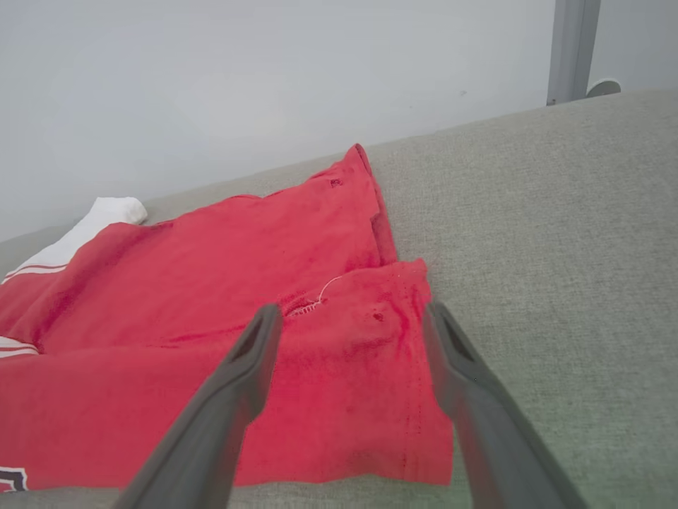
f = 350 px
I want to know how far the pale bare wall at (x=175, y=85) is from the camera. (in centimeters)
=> about 47.3 centimeters
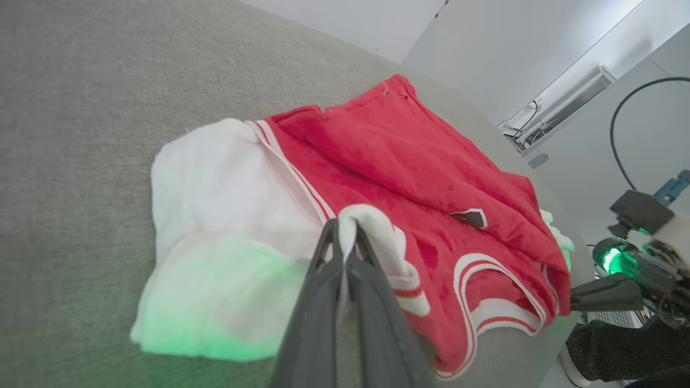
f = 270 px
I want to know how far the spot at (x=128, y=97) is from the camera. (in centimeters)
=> about 12.6 centimeters
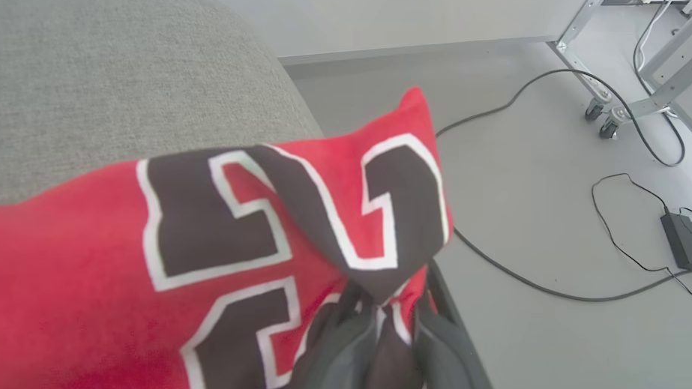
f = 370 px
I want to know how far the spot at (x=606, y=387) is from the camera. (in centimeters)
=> about 42.8 centimeters
